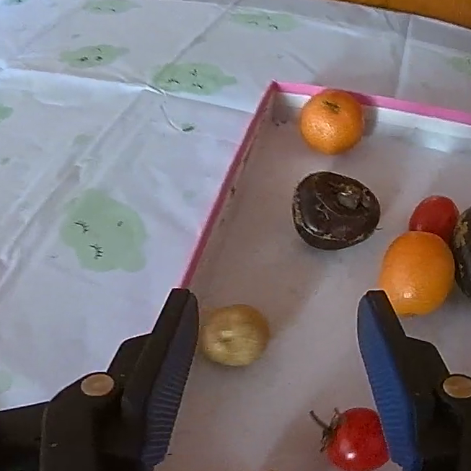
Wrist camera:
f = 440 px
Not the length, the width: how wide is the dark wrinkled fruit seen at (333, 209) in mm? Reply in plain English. The span of the dark wrinkled fruit seen at (333, 209) from edge to edge is 44 mm.
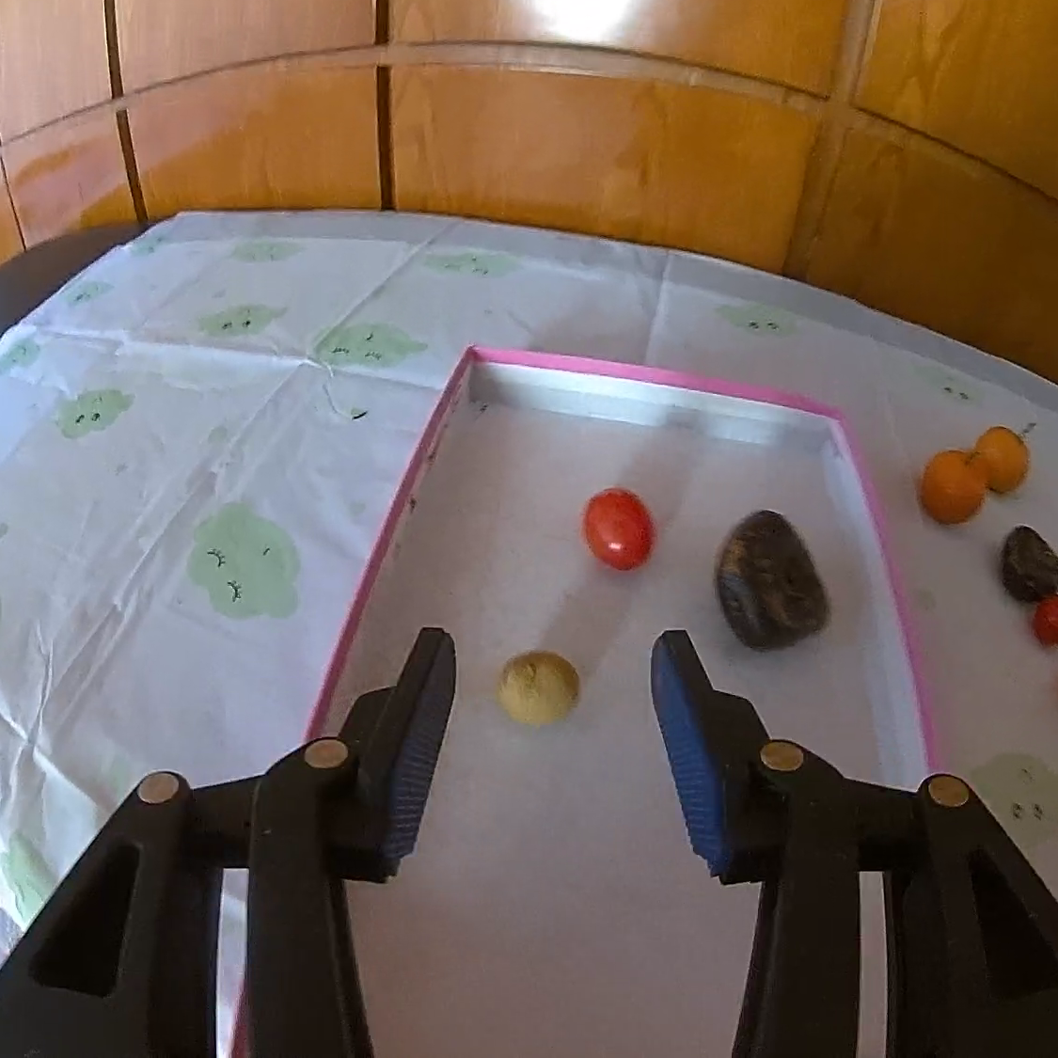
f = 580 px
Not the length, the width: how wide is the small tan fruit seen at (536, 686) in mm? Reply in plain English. The span of the small tan fruit seen at (536, 686) from edge to edge is 24 mm.
